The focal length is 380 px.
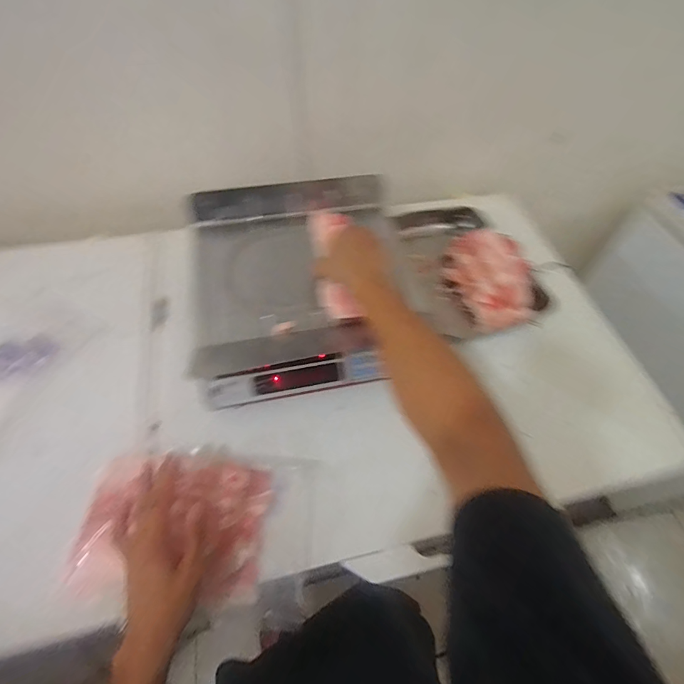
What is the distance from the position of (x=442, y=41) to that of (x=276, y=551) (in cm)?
88.1

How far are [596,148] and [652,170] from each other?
0.179 metres

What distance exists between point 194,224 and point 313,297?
0.856 ft

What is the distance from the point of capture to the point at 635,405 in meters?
0.631

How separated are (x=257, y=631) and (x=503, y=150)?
977 mm

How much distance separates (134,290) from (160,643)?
1.694ft

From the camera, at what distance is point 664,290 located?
993 millimetres

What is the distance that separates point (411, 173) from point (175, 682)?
0.909 meters

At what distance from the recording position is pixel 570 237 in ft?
3.410

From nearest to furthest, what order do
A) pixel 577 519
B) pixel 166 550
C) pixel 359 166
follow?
pixel 166 550
pixel 359 166
pixel 577 519

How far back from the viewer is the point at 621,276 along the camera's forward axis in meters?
1.052

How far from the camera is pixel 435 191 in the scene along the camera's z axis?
2.895 feet

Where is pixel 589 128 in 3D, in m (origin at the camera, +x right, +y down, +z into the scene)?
(0.561, -0.486, 0.845)

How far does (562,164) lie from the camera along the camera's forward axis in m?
0.894

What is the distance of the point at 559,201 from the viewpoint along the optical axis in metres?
0.956

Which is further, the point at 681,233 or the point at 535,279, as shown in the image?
the point at 681,233

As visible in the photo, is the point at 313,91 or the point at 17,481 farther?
the point at 313,91

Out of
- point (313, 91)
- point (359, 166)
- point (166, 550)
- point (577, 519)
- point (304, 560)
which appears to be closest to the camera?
point (166, 550)

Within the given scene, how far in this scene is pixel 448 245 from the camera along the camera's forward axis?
0.767 meters

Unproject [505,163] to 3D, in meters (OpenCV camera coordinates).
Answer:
(0.380, -0.415, 0.869)

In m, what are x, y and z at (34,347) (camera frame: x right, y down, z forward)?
(-0.495, 0.007, 0.614)

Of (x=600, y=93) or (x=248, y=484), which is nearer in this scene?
(x=248, y=484)

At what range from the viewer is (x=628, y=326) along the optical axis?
1.071 meters
